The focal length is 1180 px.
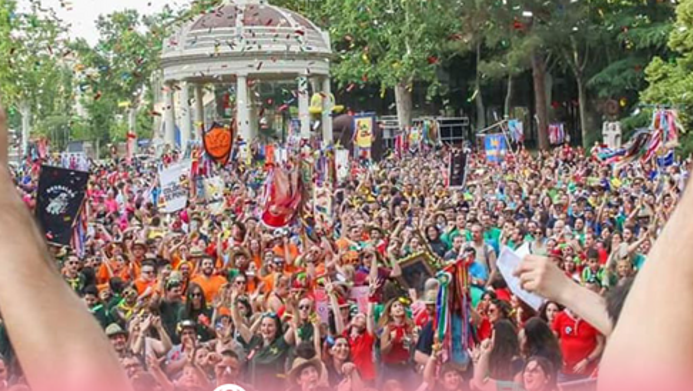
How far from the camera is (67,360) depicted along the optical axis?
137cm

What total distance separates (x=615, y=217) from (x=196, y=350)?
11.2 metres

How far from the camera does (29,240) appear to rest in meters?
1.43

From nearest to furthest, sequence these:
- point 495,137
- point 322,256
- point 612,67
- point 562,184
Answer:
point 322,256 < point 562,184 < point 495,137 < point 612,67

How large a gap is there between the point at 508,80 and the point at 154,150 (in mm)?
19169

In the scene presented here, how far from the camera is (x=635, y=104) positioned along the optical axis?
1905 inches

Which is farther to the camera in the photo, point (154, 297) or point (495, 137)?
point (495, 137)

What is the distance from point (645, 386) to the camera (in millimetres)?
1356

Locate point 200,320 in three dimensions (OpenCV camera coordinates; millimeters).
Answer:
(-1335, 1140, 10733)

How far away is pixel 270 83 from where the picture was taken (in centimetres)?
6638

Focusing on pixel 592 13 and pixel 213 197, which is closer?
pixel 213 197

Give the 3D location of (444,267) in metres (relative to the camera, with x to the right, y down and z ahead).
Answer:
(0.99, 0.73, 11.99)

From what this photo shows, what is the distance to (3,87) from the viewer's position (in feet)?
236

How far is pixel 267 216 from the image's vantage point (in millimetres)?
17638

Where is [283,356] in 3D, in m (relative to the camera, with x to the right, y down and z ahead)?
(-0.50, 1.27, 9.37)

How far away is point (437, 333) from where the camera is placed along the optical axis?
1028cm

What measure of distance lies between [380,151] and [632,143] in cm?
1228

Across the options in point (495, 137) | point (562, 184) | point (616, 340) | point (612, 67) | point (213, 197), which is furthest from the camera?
point (612, 67)

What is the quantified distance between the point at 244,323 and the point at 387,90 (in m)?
56.0

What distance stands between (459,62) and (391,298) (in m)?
51.8

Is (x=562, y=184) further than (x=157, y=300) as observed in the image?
Yes

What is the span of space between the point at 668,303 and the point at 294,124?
61.4m

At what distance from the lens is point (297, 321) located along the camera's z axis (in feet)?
32.4
